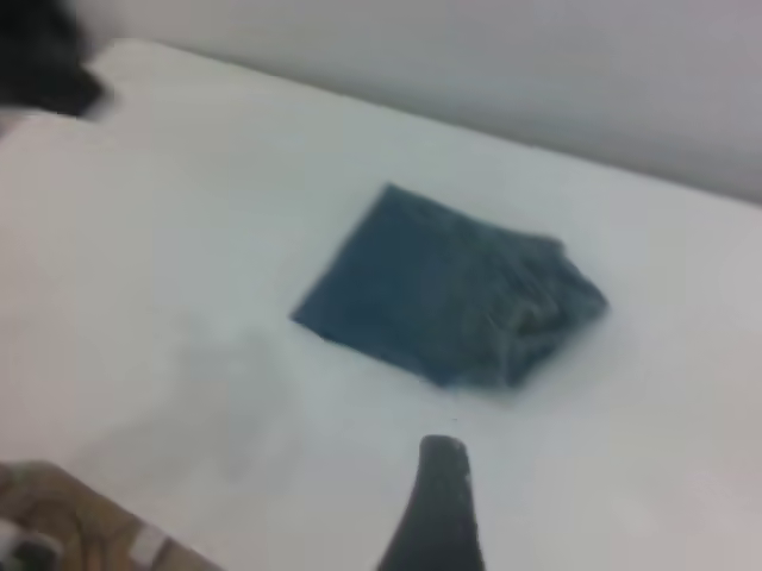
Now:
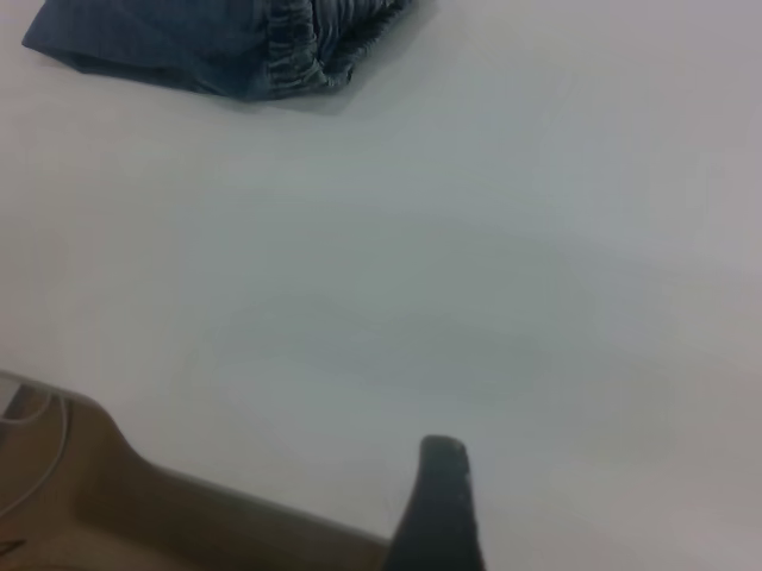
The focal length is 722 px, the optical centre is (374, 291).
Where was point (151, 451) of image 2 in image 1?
out of view
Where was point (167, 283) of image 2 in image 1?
[369, 540]
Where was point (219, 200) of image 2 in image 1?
[415, 473]
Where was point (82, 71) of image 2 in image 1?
[326, 341]
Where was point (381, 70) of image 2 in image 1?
[555, 376]
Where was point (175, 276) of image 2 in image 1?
[376, 535]
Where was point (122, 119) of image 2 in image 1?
[350, 387]
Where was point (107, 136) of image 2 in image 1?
[338, 400]
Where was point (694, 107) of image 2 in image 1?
out of view
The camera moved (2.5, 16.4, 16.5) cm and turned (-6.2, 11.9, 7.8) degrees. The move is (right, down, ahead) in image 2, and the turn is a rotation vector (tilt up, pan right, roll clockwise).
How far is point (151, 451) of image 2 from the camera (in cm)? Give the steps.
Match in image 1: out of view, so can't triangulate
Estimated depth: about 43.3 cm
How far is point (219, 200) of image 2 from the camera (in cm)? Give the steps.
Match in image 1: (415, 473)
Lens distortion: small
Corrected for the turn = (415, 473) rotated by (6.2, -11.9, -7.8) degrees = (284, 396)
Disparity in y = 396 - 200 = 196 px
Pixels from centre = 396 - 291 = 105 px
Depth = (focal length * move down - pixels from centre * move ahead) / disparity = (722 * 16.4 - 105 * 16.5) / 196 = (11840.8 - 1732.5) / 196 = 10108.3 / 196 = 51.6 cm
